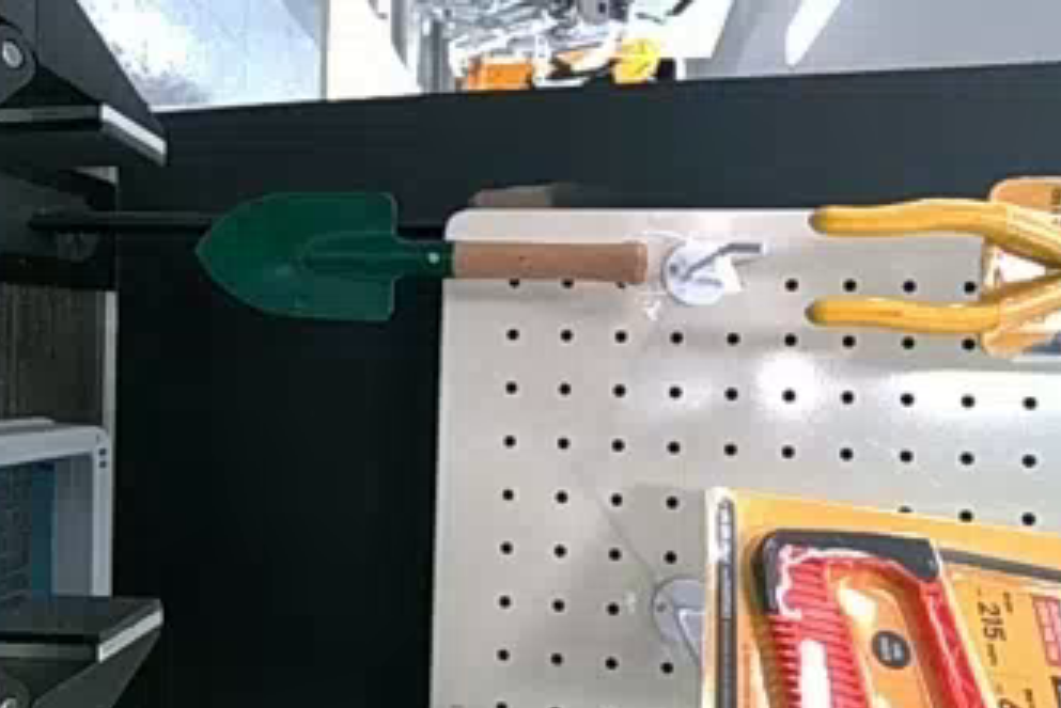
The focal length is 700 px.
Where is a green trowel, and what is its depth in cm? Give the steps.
Location: (296, 254)
Endpoints: (200, 256), (645, 256)
Size in pixels = 645 - 200 = 445 px
True size ≈ 20.5 cm
Distance = focal length · true size / size in pixels = 700 · 20.5 / 445 = 32.2 cm
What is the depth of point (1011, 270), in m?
0.281
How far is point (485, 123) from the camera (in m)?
0.444
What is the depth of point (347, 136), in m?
0.458
